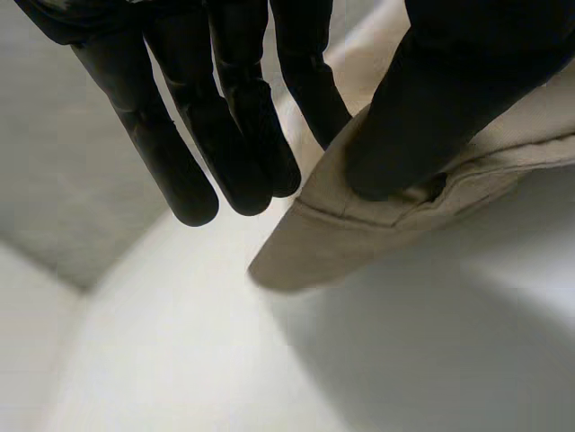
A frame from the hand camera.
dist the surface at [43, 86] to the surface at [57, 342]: 40.1 cm
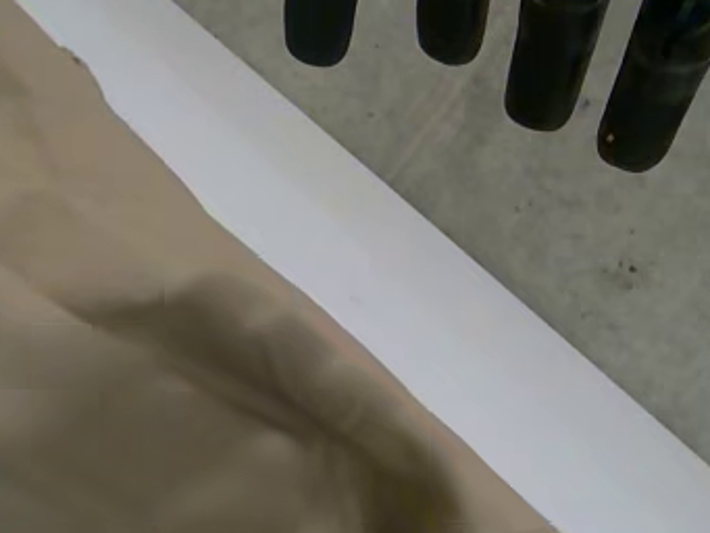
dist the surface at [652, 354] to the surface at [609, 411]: 8.8 cm
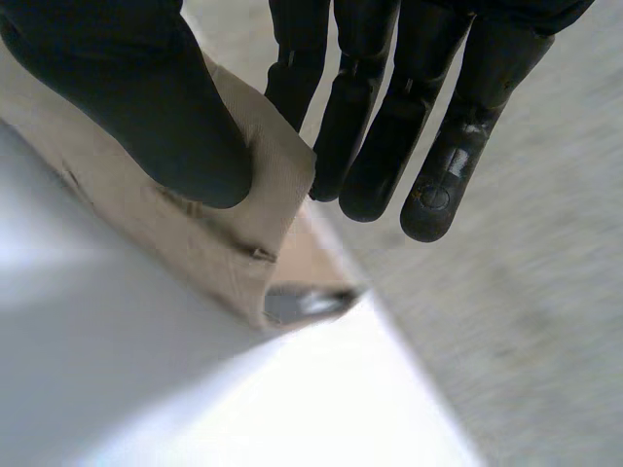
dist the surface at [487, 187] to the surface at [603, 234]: 14.0 cm
